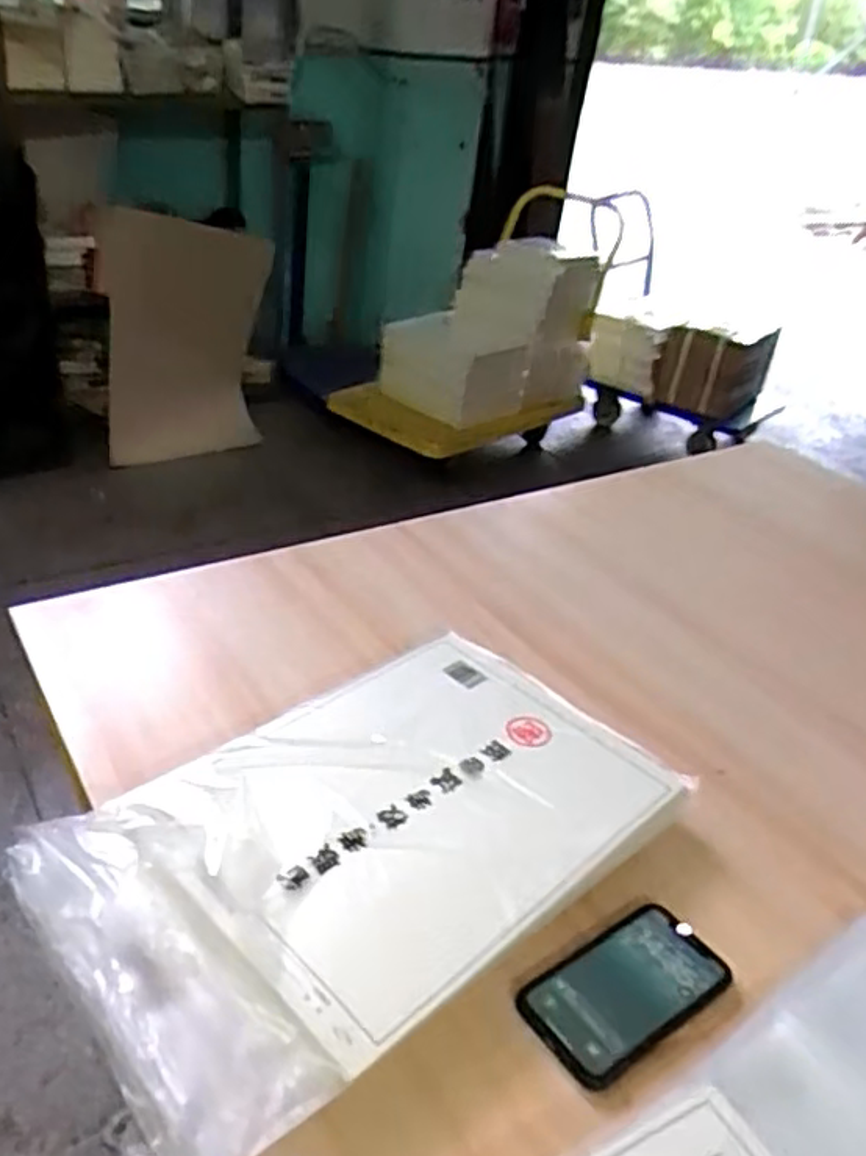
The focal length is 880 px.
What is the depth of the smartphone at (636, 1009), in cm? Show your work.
Edges: (548, 1049), (693, 931)
Actual size parallel to the image plane: about 13.0 cm
Size in the image = sqrt((693 - 548)^2 + (1049 - 931)^2) = 187 px
Depth = focal length * actual size / size in the image = 880 * 13.0 / 187 = 61.2 cm
